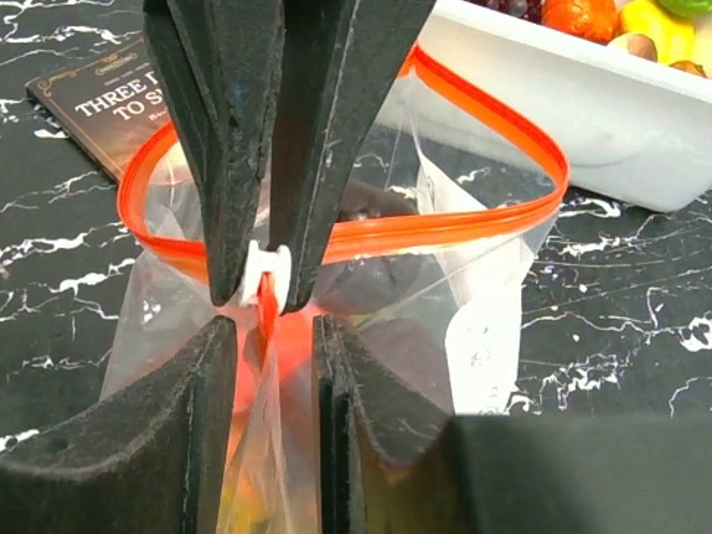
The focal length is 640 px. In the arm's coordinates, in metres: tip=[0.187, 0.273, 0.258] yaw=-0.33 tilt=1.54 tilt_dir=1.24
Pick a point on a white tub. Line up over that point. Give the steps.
White tub: at (655, 129)
Spot straight below the gripper: (272, 326)
Gap right in the picture ≈ 0.307 m
Gap up in the picture ≈ 0.286 m
Picture right, in the arm's axes = (cos(yaw), sin(yaw)) = (cos(-0.33), sin(-0.33)) = (0.946, -0.324)
Picture up, in the arm's axes = (-sin(yaw), cos(yaw)) = (0.324, 0.946)
Move = gap right × picture right + gap up × picture up = 0.307 × (0.946, -0.324) + 0.286 × (0.324, 0.946) = (0.383, 0.171) m
Goal = tip + move = (0.187, 0.273) + (0.383, 0.171) = (0.570, 0.444) m
Distance to move = √(0.383² + 0.171²) = 0.419 m
Already lined up (within 0.02 m)? 0.419 ≥ 0.02, so no
